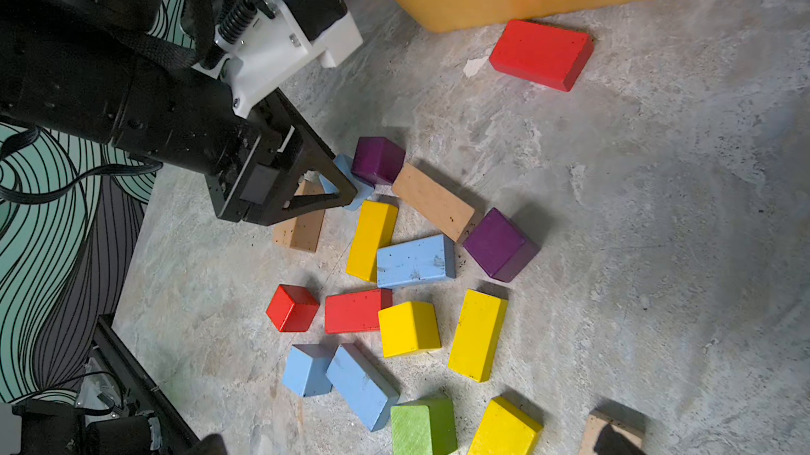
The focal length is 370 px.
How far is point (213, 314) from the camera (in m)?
0.423
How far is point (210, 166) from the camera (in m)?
0.234
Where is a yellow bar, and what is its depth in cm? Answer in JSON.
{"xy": [377, 216], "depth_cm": 29.6}
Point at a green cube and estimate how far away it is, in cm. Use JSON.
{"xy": [421, 420], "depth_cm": 22.7}
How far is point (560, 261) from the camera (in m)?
0.225
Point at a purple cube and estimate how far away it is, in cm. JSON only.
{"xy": [501, 249], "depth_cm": 21.7}
